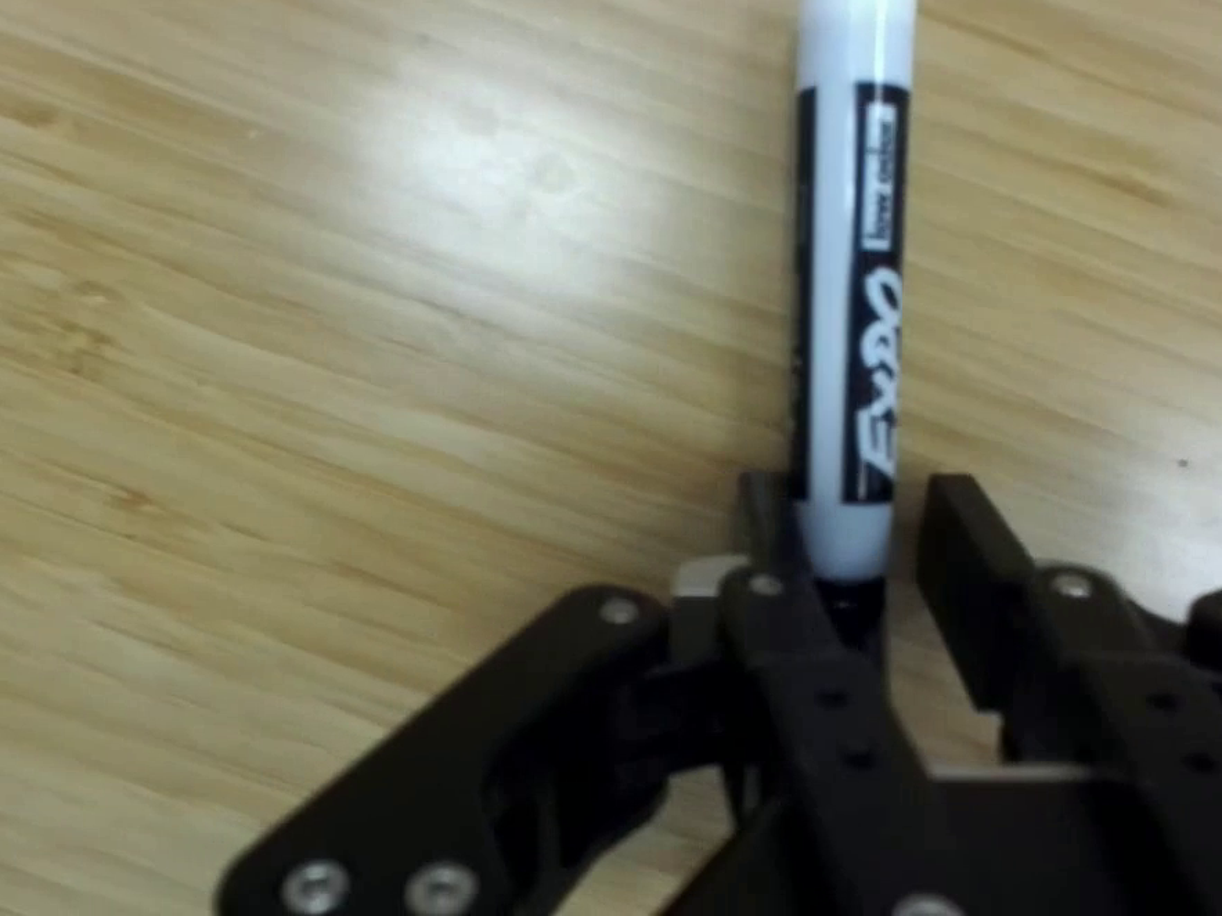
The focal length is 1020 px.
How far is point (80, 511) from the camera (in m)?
0.168
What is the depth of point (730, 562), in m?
0.149
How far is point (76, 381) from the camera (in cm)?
16.6
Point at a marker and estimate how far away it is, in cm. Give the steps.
Position in the image: (850, 253)
Edge pixels: (797, 277), (901, 281)
Span in pixels = √((901 − 797)² + (281 − 277)²) = 104 px
Real span ≈ 1.5 cm
Depth = focal length × real span / span in pixels = 1020 × 1.5 / 104 = 14.7 cm
